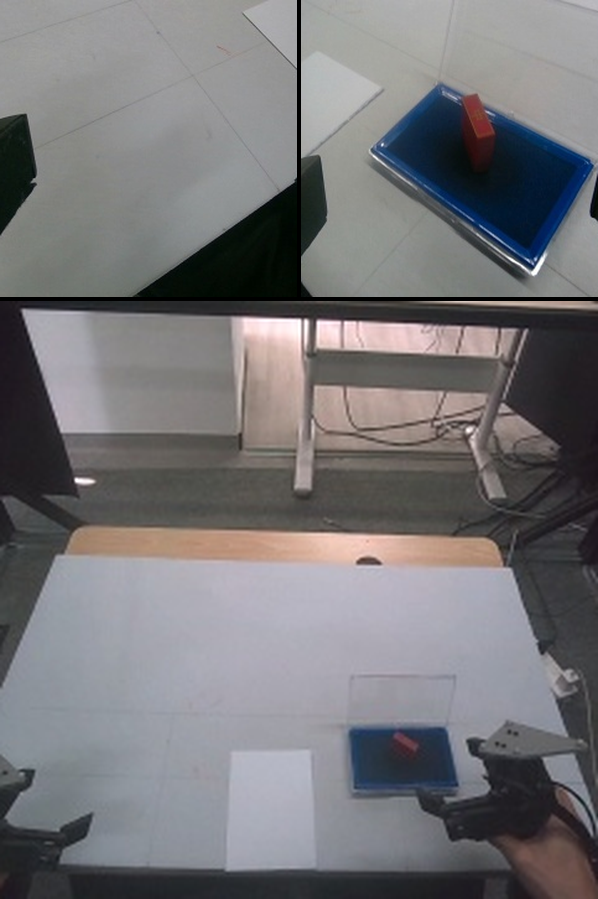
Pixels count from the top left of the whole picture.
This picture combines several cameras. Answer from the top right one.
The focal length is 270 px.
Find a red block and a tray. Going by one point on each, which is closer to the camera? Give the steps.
Red block: at (478, 132), depth ~ 14.7 cm
Tray: at (542, 186), depth ~ 17.1 cm
Comparison: 14.7 < 17.1
Closer to the camera: red block
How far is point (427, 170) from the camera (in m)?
0.185
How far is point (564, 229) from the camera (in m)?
0.170
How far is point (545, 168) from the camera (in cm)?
17.7
